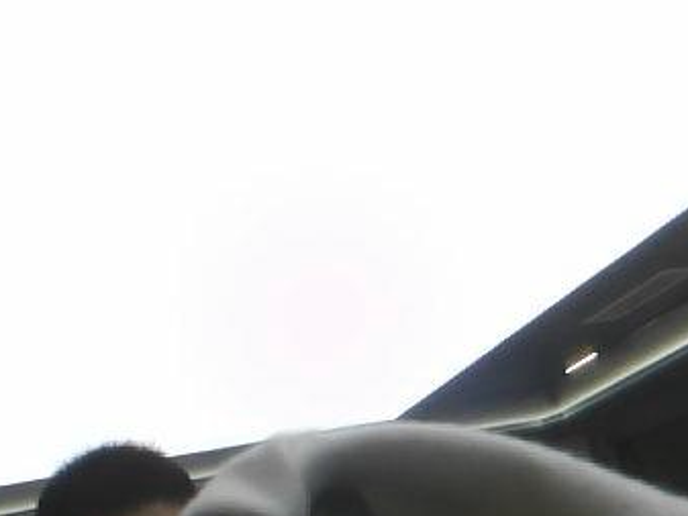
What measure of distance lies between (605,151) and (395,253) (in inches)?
26.23

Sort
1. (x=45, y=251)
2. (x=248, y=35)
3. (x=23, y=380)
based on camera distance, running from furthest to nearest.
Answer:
(x=23, y=380)
(x=45, y=251)
(x=248, y=35)

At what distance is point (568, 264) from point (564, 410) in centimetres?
277.3

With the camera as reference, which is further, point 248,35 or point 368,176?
point 368,176

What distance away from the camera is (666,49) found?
2.423 m

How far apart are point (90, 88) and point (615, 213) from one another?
5.922 feet

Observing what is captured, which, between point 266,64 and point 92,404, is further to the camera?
point 92,404

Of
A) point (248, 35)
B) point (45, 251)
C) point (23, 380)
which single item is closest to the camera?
point (248, 35)

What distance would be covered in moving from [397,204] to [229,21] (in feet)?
3.178

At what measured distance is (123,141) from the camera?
220.4cm

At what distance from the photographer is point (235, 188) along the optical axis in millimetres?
2491

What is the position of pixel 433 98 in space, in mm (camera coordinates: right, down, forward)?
(204, -365, 2343)

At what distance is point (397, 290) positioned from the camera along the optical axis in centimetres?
331.1

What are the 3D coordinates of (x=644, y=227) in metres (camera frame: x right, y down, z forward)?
(0.972, -0.098, 3.356)

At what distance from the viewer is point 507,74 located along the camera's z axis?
2.338 metres

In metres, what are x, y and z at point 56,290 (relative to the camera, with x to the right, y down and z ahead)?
(-0.800, 0.091, 2.768)

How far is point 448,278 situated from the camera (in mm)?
3329

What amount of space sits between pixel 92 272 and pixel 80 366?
2.191ft

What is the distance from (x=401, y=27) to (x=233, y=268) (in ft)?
3.404

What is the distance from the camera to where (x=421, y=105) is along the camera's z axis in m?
2.357

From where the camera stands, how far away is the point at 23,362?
3149mm

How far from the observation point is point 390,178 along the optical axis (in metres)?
2.637

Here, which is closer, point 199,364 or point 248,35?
point 248,35
